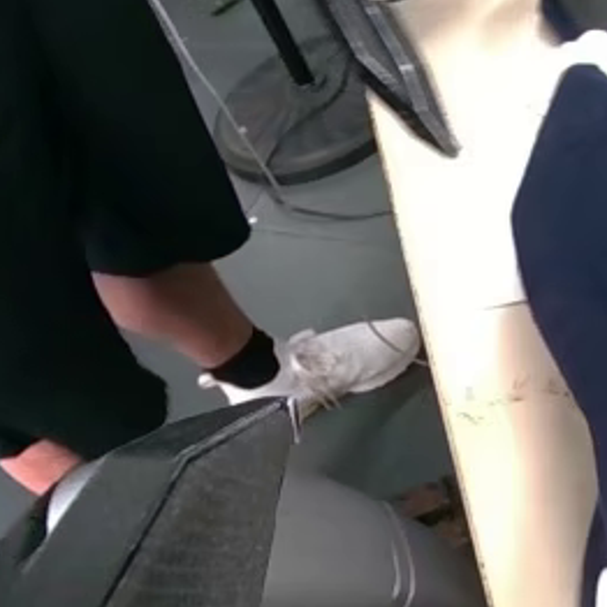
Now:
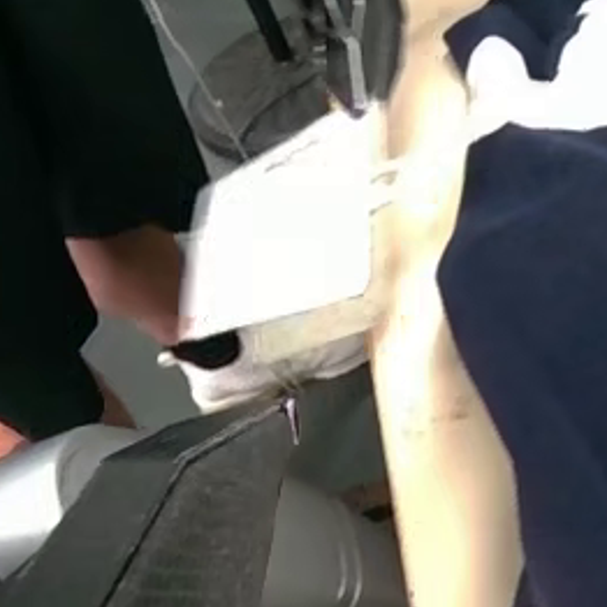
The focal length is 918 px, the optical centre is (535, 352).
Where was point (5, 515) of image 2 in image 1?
hidden
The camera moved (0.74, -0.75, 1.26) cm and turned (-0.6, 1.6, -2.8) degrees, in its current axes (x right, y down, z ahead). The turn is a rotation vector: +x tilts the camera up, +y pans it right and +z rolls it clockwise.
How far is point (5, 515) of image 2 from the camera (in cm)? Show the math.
Match in image 1: hidden, so can't triangulate
Depth ≈ 37.1 cm
